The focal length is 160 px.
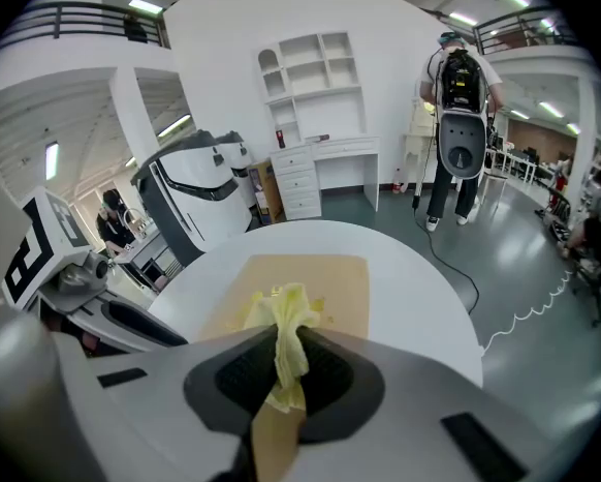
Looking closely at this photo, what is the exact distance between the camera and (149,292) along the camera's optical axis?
1.021 metres

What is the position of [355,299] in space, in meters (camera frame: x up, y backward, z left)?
(-0.051, -0.128, -0.049)

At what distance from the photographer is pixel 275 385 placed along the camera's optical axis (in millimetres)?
80

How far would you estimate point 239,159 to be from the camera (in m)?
1.473

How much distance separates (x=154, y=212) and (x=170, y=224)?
173 mm

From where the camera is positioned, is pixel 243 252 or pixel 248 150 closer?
pixel 243 252

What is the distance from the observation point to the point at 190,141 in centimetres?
77.8

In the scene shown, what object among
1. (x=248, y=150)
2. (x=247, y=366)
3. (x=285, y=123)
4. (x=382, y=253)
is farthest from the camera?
(x=248, y=150)

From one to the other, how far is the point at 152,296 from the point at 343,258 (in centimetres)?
173.1

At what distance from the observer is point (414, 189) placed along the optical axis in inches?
74.24

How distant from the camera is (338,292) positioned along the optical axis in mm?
138

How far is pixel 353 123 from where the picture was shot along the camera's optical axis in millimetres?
1547

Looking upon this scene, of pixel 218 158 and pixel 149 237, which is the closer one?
pixel 218 158

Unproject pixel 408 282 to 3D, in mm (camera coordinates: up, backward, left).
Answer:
(-53, -180, -142)

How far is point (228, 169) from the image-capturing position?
1156 millimetres

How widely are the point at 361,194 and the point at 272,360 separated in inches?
85.85

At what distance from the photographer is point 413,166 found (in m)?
1.683

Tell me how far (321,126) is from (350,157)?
1.706ft

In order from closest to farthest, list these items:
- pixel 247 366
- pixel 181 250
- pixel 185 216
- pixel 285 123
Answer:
pixel 247 366 → pixel 185 216 → pixel 181 250 → pixel 285 123

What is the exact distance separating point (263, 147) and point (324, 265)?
204.3 cm

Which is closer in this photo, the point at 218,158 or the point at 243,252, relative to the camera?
the point at 243,252

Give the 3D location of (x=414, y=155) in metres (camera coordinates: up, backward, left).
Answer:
(1.061, -1.593, -1.421)

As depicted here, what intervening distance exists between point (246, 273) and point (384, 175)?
2.257 metres
